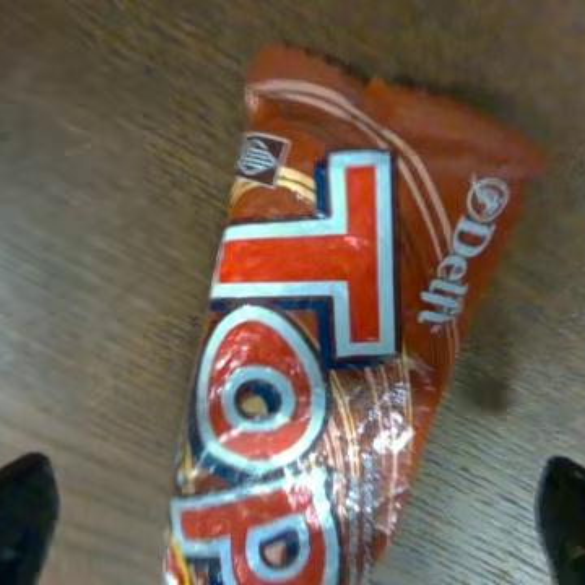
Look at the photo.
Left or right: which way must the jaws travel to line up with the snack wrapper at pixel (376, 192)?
right
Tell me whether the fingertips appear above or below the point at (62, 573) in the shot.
above
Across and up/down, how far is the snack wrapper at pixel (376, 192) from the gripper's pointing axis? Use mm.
right: 14 mm, up: 49 mm
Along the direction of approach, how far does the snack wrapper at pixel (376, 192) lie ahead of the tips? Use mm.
about 18 mm
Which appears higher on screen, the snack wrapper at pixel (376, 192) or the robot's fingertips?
the snack wrapper at pixel (376, 192)
